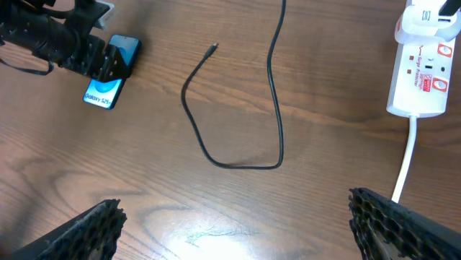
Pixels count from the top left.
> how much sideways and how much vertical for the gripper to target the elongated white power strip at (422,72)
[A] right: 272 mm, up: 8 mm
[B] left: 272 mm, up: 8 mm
A
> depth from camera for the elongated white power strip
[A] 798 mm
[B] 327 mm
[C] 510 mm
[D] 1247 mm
B
